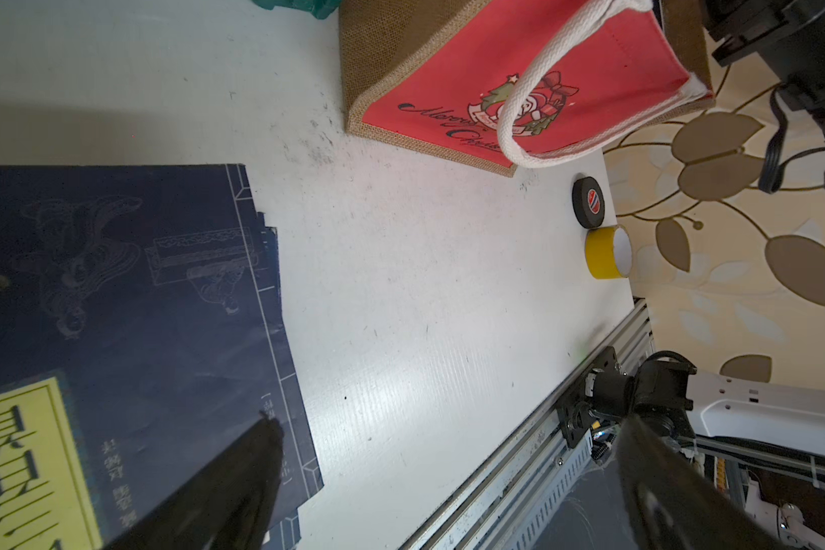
Input: Would a 19 inches forward shift leave the gripper's fingertips short of the canvas bag near (483, 36)? True or false?
Output: false
Input: Would moving the gripper to the right take it away from the canvas bag near (483, 36)? True or false?
Output: false
